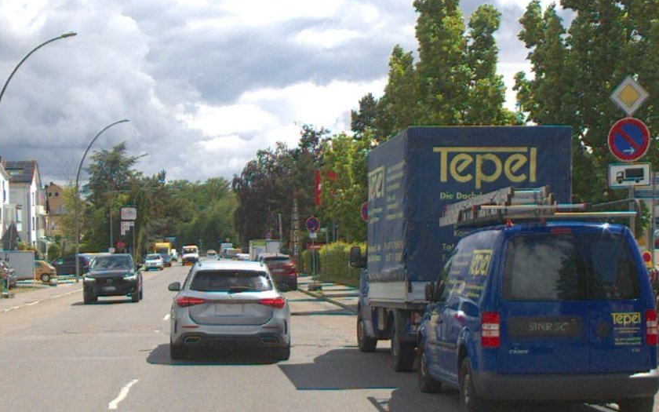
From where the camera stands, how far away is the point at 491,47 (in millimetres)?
37864

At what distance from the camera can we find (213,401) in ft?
43.9

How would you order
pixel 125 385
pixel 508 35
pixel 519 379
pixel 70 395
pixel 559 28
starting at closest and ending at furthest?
1. pixel 519 379
2. pixel 70 395
3. pixel 125 385
4. pixel 559 28
5. pixel 508 35

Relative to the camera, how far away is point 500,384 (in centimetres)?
1139

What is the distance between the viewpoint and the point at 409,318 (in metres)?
16.8

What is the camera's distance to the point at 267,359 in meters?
19.1

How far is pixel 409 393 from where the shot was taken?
14323 millimetres

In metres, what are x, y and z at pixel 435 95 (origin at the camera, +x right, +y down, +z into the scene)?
(3.03, -3.03, 37.01)

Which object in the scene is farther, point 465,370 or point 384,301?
point 384,301

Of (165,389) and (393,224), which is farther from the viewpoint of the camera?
(393,224)

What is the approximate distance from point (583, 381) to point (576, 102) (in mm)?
19823

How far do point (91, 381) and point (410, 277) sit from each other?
421 cm

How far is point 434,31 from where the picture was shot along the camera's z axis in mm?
37504

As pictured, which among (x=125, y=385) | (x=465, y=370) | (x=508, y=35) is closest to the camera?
(x=465, y=370)

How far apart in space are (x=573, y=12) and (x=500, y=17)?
5.86 metres

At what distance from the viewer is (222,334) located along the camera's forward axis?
17.7 meters

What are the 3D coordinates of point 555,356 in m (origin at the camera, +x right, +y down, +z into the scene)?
(2.00, 1.28, 11.37)

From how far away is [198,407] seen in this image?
42.0ft

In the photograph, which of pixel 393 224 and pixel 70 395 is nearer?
pixel 70 395

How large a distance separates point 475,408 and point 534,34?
2150 cm

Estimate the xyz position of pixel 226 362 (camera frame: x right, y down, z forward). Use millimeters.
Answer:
(-1496, 2169, 18227)

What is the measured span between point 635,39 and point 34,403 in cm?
2109

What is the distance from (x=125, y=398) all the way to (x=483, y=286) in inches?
167
